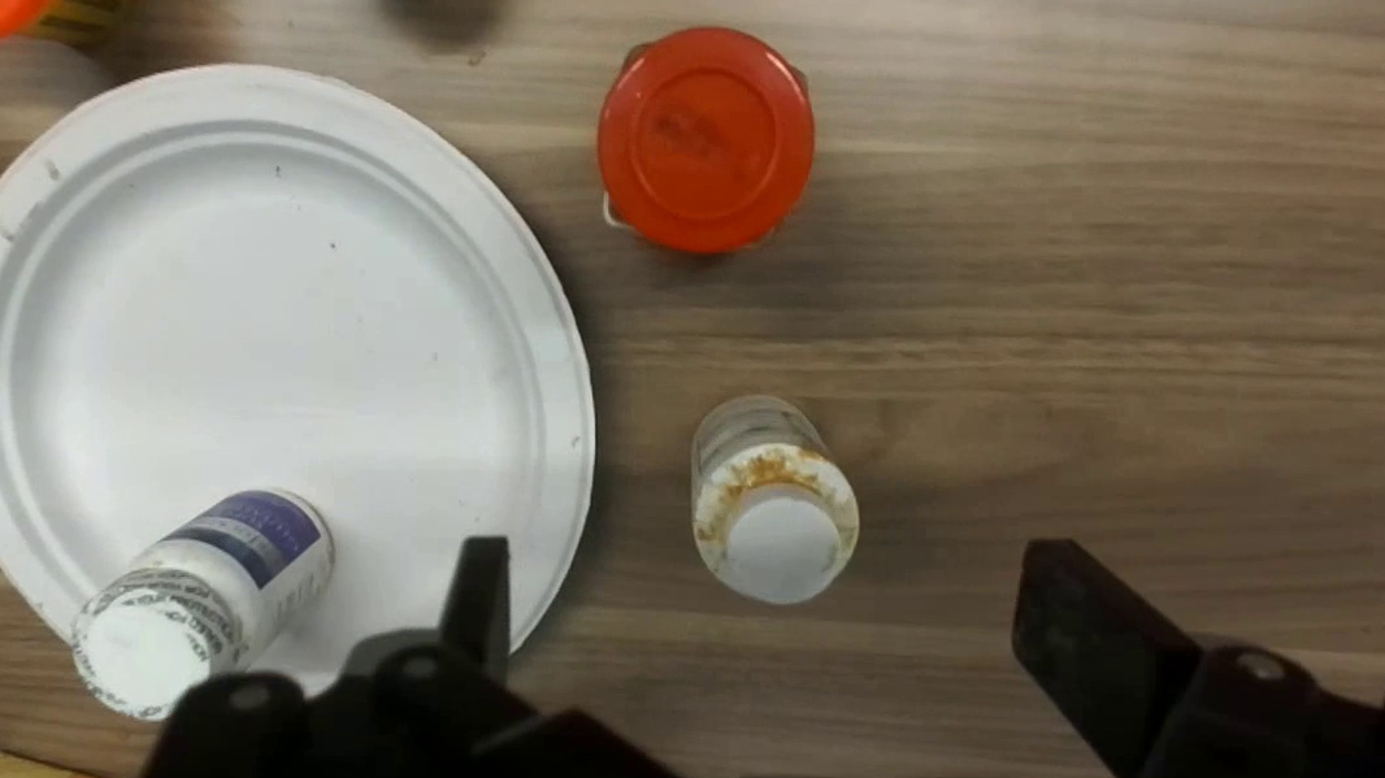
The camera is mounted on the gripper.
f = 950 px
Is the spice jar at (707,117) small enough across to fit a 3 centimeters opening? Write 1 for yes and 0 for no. 0
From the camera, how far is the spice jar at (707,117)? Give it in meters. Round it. 0.19
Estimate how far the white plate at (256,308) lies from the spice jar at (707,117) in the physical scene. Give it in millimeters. 185
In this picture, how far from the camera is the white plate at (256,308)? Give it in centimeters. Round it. 32
